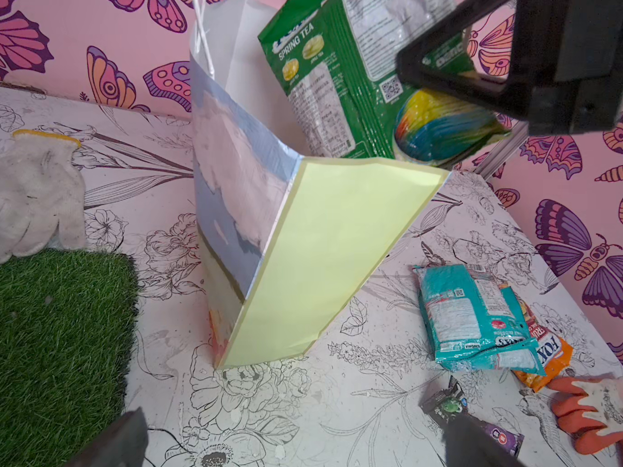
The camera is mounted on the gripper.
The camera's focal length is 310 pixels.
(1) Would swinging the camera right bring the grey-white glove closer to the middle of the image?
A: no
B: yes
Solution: A: no
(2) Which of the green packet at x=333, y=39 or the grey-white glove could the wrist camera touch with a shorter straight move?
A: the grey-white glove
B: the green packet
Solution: B: the green packet
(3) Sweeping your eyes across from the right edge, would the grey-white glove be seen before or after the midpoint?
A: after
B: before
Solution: A: after
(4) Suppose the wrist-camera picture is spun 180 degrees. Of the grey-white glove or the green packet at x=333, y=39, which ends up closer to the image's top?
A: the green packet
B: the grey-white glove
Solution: B: the grey-white glove
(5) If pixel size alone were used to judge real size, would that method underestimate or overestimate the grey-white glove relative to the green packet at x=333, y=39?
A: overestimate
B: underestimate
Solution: B: underestimate
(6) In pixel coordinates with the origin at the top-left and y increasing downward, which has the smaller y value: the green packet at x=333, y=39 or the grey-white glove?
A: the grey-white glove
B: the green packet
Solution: B: the green packet
